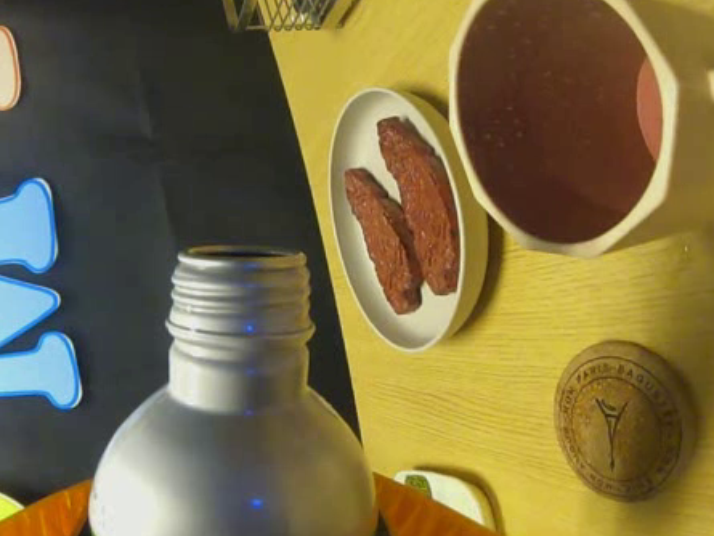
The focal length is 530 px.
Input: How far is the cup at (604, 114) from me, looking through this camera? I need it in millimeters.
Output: Looks like 151 mm.
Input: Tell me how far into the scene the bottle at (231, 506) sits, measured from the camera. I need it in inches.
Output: The bottle at (231, 506) sits about 3.3 in away.
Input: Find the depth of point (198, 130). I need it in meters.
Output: About 0.626 m.
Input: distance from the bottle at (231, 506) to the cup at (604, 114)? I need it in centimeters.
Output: About 16.1 cm.
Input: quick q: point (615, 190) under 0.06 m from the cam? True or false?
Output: false
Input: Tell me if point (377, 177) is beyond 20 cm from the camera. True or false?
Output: true
